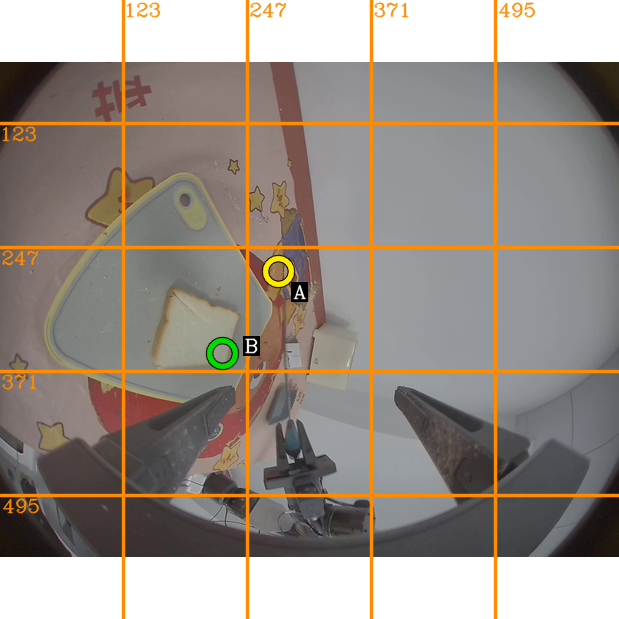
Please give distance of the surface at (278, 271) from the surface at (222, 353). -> Around 182 millimeters.
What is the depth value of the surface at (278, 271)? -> Around 322 millimeters.
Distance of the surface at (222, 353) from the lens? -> I'd estimate 208 millimeters.
